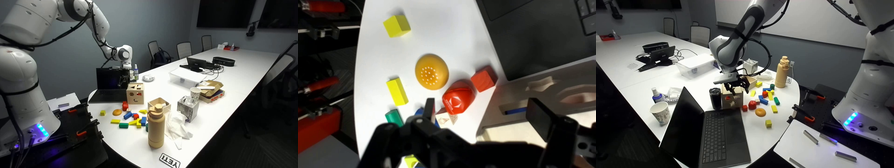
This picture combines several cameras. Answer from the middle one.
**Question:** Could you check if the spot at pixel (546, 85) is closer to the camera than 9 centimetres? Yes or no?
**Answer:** no

